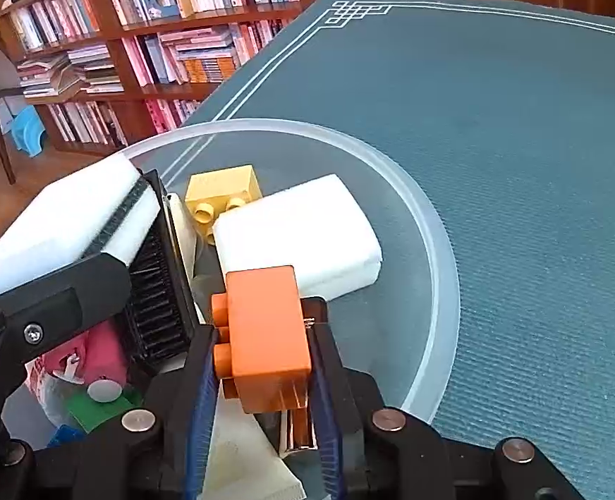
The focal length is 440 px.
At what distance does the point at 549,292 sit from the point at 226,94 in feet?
0.919

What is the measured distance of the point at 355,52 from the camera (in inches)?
13.49

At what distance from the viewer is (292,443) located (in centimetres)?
12.8

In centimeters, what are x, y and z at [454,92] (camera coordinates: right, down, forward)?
(10.3, -10.6, 27.2)

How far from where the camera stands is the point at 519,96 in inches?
10.20

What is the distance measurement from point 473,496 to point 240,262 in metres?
0.119

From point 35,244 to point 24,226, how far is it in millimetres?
18

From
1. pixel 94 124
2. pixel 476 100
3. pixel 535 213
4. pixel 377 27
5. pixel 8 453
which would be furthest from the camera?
pixel 94 124

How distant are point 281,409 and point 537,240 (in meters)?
0.139

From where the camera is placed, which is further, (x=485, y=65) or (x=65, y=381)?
(x=485, y=65)

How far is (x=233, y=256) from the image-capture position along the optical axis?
0.166 meters

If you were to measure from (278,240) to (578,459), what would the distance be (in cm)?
14.2

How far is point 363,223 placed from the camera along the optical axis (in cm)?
16.7

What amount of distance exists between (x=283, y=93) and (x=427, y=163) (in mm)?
140

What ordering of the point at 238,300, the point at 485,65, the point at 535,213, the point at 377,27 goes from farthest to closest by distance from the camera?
the point at 377,27 → the point at 485,65 → the point at 535,213 → the point at 238,300

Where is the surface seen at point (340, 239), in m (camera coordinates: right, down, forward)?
(0.012, -0.004, 0.164)

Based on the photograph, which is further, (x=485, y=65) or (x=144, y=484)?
(x=485, y=65)

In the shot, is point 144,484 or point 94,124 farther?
point 94,124

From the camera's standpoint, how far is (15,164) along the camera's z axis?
1963mm

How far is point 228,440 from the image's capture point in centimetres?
12.9

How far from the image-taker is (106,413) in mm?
125

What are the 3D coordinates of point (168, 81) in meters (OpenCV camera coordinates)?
(-0.487, -0.599, 1.399)

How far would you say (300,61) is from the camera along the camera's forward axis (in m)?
0.350
